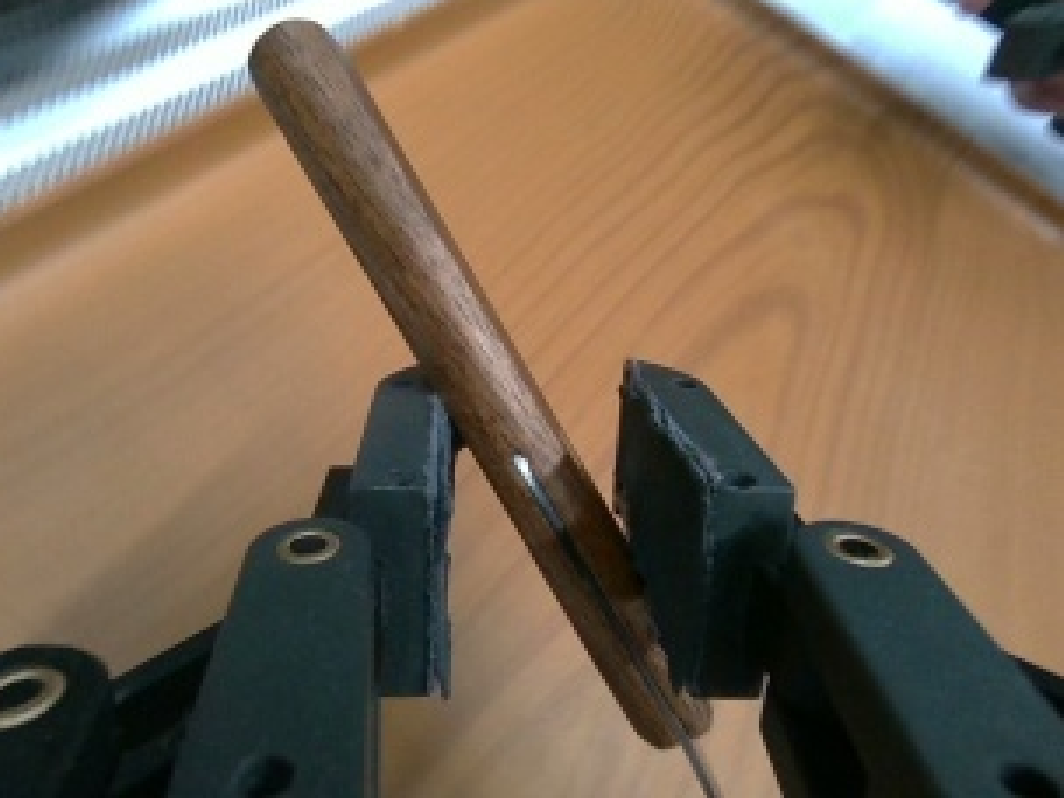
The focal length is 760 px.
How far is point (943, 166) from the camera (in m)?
0.323
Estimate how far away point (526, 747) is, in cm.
13.0
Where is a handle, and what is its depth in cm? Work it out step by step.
Pixel: (428, 288)
Endpoints: (275, 25), (689, 736)
Apparent size = sqrt((689 - 275)^2 + (736 - 25)^2) = 823 px
Physical size: about 9.6 cm
Depth = focal length * physical size / apparent size = 760 * 9.6 / 823 = 8.9 cm
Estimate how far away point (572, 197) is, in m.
0.223
